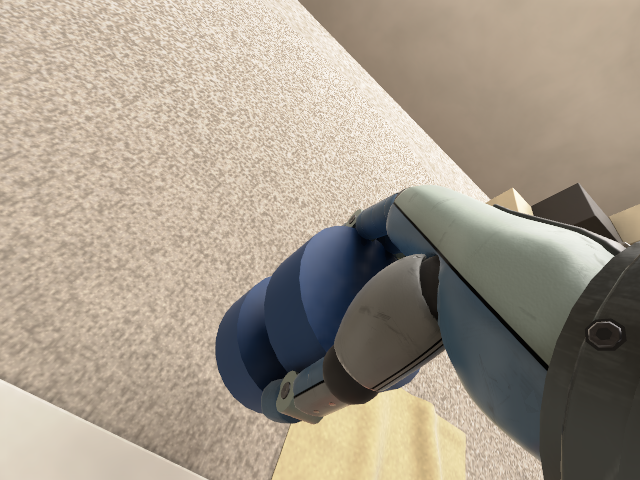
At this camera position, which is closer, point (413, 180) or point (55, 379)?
point (55, 379)

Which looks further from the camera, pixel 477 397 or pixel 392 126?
pixel 392 126

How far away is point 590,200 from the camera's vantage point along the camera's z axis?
0.655 metres

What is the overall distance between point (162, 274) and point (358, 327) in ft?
0.705

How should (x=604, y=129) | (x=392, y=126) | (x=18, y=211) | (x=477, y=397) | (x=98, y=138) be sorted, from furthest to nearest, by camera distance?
(x=604, y=129), (x=392, y=126), (x=98, y=138), (x=18, y=211), (x=477, y=397)

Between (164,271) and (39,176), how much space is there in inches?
4.33

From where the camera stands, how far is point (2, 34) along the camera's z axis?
26.0 cm

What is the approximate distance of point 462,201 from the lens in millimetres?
89

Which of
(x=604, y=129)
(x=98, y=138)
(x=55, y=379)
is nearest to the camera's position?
(x=55, y=379)

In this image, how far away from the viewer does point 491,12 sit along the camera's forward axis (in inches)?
48.59

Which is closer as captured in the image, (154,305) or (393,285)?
(393,285)

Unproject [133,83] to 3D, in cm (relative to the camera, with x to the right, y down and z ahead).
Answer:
(-18.9, -15.9, 31.7)

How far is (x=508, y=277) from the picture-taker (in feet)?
0.187

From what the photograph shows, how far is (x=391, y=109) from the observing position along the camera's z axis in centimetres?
71.5

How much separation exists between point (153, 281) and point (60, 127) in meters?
0.149

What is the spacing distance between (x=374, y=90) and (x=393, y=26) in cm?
90.2

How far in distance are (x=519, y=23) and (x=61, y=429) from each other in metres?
1.704

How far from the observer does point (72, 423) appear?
178mm

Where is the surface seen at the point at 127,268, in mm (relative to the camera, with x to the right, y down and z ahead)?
(-145, 22, 236)

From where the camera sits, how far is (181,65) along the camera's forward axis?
0.370 metres

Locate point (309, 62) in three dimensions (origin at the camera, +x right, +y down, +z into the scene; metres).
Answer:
(-0.019, -0.327, 0.575)

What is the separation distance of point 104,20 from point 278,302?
1.296 ft

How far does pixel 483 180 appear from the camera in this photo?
1.695 meters
